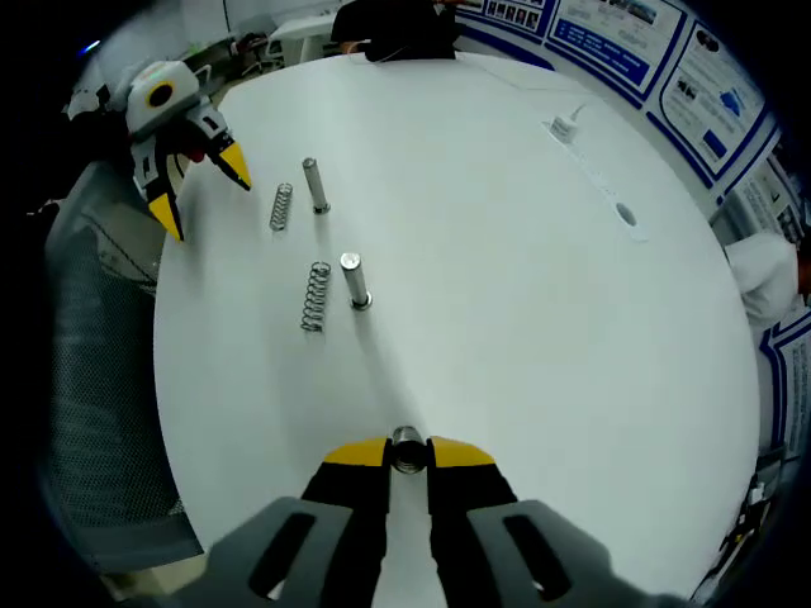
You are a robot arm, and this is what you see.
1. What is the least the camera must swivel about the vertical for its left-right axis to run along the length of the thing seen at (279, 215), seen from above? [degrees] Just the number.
84
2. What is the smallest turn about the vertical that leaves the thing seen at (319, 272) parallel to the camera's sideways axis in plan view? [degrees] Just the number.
88
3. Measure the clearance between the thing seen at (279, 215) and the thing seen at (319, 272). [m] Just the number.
0.05
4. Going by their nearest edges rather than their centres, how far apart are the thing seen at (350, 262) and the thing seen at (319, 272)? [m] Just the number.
0.02
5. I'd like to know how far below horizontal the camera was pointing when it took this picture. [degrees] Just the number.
68
